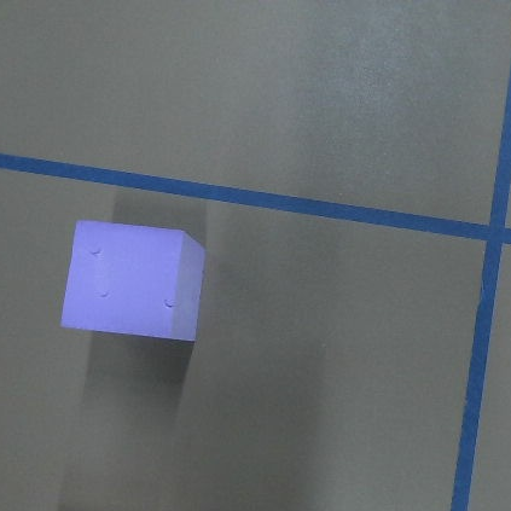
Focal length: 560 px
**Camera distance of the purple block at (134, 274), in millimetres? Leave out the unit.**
306

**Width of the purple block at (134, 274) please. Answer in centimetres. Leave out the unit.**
7.8

